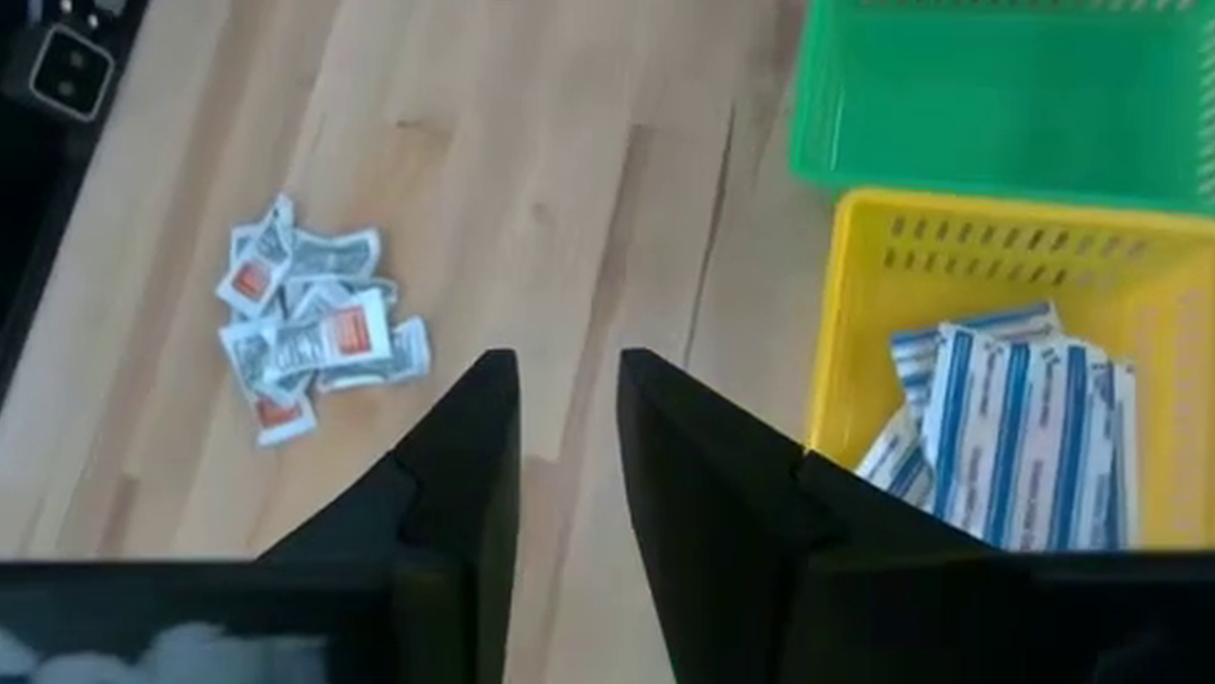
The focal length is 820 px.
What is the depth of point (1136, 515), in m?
0.26
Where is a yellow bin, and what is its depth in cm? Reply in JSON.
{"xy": [941, 258], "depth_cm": 29.8}
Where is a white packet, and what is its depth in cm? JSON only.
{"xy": [330, 343], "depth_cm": 37.7}
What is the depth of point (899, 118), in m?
0.34
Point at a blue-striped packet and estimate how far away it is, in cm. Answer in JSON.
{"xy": [1029, 323], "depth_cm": 28.8}
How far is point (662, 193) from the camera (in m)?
0.36
